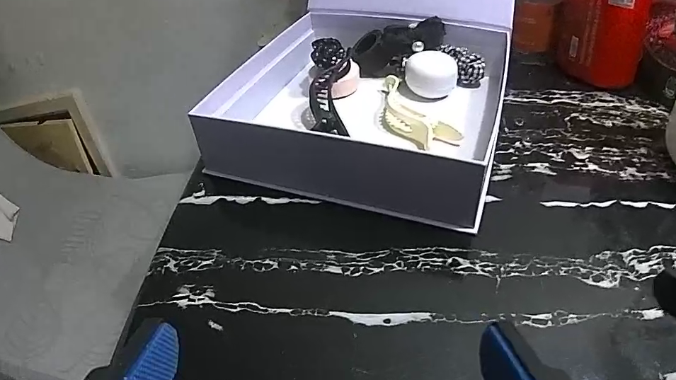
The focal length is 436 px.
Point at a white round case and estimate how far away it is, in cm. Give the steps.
Pixel: (432, 74)
Edge pixels: (403, 75), (458, 75)
Size in the image = 458 - 403 = 55 px
Actual size ≈ 5.1 cm
Depth = focal length * actual size / size in the image = 436 * 5.1 / 55 = 40.4 cm
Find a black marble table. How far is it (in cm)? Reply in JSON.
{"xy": [345, 285], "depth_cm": 26.7}
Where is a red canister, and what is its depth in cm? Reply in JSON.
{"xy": [604, 13], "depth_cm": 35.0}
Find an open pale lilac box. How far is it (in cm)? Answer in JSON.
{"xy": [345, 179], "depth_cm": 30.1}
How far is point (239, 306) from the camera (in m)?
0.262
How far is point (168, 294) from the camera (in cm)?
27.3
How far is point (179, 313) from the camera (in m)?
0.261
